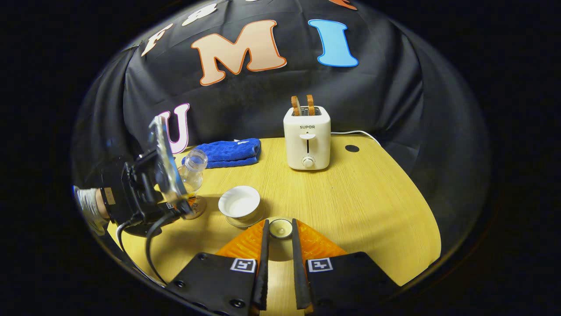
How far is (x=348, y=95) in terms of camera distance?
0.444 m

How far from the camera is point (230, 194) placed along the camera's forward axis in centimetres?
27.5

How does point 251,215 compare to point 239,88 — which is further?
point 239,88

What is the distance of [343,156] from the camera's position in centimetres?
43.9

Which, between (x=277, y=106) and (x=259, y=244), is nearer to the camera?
(x=259, y=244)

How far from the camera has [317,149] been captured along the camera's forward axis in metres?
0.346

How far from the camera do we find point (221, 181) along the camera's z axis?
400 millimetres

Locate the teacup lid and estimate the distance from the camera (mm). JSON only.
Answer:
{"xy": [280, 228], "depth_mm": 131}

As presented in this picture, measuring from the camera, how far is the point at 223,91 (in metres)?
0.504

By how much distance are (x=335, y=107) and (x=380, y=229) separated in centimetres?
49.1

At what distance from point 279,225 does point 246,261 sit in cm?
7.2

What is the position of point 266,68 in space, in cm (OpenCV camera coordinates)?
(-5.7, -40.9, 43.1)

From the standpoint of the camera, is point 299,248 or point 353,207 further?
point 353,207

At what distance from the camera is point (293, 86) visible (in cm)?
47.3

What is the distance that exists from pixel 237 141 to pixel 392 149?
2.446 feet

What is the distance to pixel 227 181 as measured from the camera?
1.313ft

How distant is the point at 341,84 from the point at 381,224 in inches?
20.82

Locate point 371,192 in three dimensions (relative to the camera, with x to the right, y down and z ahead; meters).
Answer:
(0.218, 0.084, 0.286)
